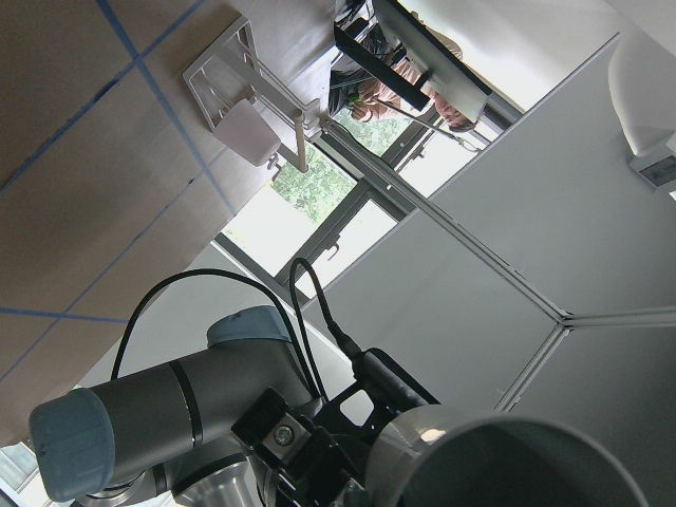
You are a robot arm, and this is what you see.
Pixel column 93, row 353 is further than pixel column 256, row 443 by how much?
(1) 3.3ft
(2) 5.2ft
1
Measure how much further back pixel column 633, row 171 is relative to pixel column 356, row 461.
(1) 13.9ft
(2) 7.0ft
2
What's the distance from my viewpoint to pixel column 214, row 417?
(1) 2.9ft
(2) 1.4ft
2
